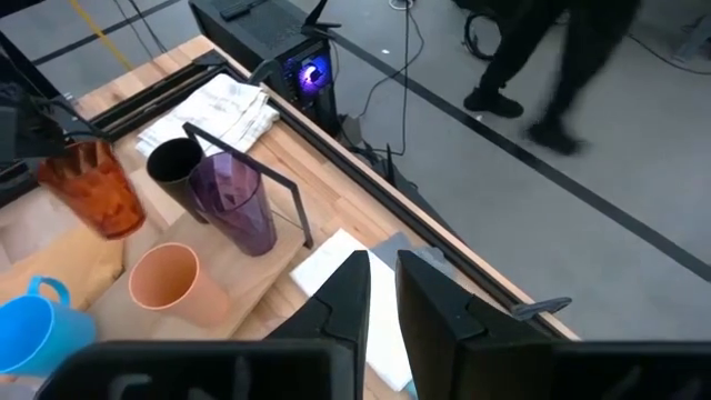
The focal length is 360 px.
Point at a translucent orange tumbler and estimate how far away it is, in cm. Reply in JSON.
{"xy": [82, 176], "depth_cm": 43.8}
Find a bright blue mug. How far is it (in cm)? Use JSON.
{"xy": [36, 357], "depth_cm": 40.0}
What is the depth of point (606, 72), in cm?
208.3
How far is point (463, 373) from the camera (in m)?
0.06
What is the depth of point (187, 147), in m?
0.51
